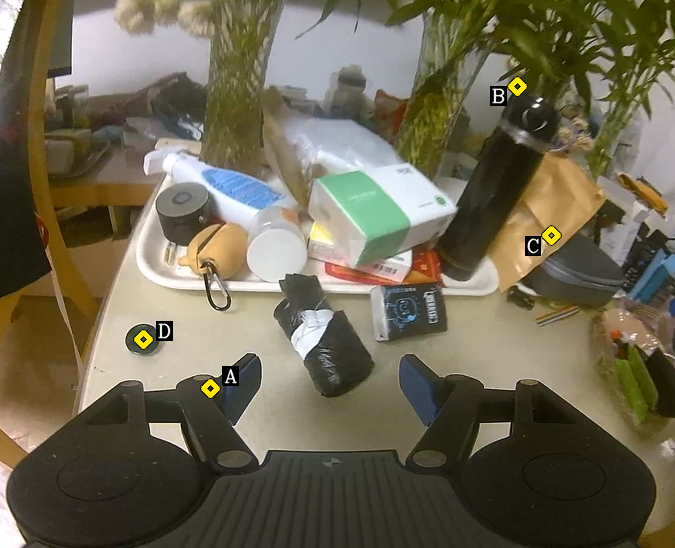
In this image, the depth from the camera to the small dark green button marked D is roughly 23.4 centimeters.
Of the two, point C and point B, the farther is point B.
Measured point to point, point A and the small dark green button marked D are 17.8 centimeters apart.
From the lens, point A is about 10.0 centimeters away.
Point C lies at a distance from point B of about 30.5 centimeters.
